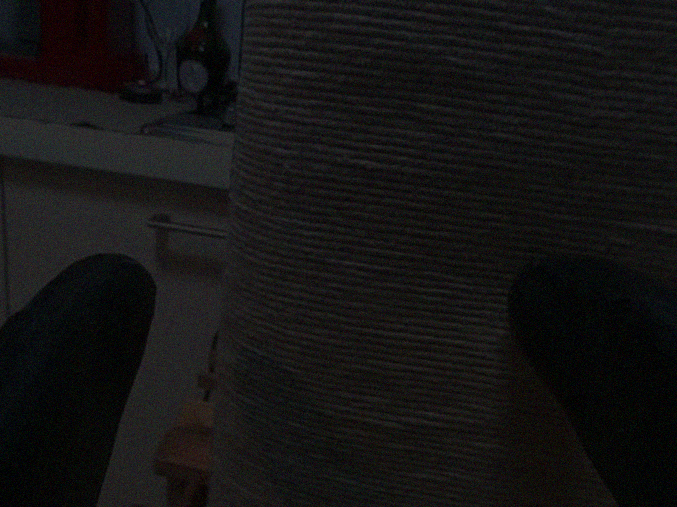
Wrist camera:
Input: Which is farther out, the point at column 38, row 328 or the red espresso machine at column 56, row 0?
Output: The red espresso machine at column 56, row 0
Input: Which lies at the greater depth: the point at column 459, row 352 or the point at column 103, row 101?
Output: The point at column 103, row 101
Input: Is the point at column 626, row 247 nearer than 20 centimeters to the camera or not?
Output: Yes
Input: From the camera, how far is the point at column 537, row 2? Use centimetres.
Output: 9.1 centimeters
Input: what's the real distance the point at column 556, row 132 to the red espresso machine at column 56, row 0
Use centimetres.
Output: 96.4 centimeters
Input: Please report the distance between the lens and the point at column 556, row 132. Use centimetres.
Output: 9.7 centimeters
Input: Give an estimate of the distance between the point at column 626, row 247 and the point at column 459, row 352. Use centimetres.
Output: 3.3 centimeters
